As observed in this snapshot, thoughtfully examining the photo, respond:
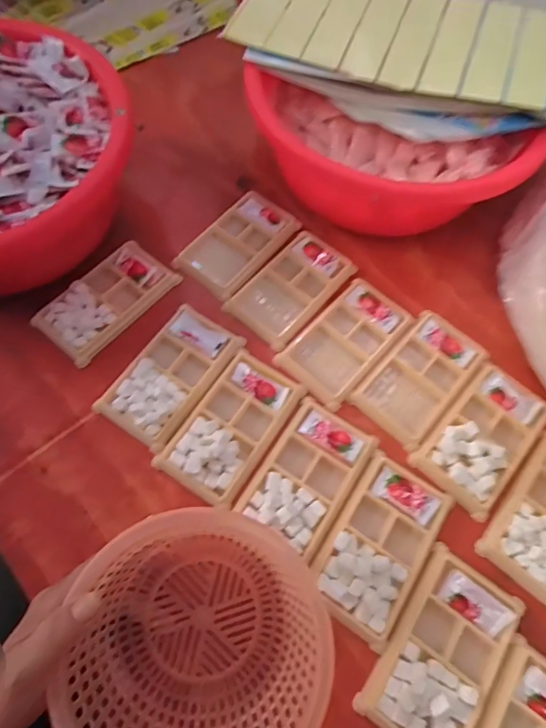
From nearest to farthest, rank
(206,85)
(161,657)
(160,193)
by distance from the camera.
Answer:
1. (161,657)
2. (160,193)
3. (206,85)

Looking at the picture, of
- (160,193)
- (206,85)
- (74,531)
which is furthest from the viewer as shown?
(206,85)

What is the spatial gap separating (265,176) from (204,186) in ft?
0.26

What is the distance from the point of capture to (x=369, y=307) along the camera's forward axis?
17.34 inches

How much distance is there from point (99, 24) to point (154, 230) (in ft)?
1.18

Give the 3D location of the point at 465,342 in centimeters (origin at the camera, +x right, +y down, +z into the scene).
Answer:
(19.8, -2.2, 43.0)

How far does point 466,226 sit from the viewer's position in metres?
0.49

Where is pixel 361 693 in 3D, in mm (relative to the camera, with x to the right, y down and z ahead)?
(66, 246, 310)

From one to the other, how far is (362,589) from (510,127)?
44.3 centimetres

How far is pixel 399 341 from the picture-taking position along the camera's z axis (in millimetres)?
429

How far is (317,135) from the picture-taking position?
0.46 m

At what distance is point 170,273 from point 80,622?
0.32m

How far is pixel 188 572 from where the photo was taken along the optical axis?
0.32 meters

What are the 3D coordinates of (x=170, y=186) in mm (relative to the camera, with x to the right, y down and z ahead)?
(-123, -213, 500)

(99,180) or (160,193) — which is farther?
(160,193)

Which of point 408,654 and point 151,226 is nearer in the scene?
point 408,654

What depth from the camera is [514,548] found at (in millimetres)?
351

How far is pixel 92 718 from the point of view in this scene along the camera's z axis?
0.861 ft

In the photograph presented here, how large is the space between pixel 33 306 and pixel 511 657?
1.697 feet

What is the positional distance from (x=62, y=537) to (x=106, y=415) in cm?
10.7

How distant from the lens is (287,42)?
42.4 centimetres

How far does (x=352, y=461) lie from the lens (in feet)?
1.23

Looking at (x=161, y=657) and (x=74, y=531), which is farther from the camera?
(x=74, y=531)
